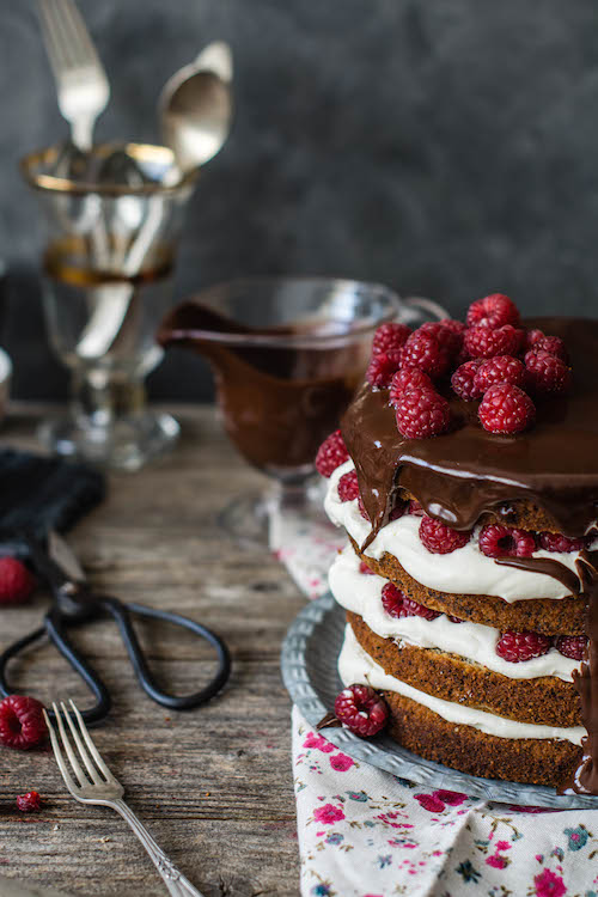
Prompt: How far away from the viewer does the glass goblet sit? Answer in centimeters.
Response: 73.3 cm

Prompt: How far away from the viewer does the spoon bowl near 197,107 sit? Answer in centimeters.
Response: 73.3 cm

Prompt: How far away from the viewer does the fresh raspberry near 506,409 sit? Answer in centimeters.
Response: 50.5 cm

Prompt: How far away from the viewer does the spot at pixel 389,214 sit? Answer in centimeters.
Response: 78.7 cm

Prompt: How far away from the viewer does the metal rim of glass sit? Answer in centimeters.
Response: 70.2 cm

Prompt: How far away from the viewer does the spot at pixel 212,17 sit? Answer in centimeters.
Response: 75.8 cm

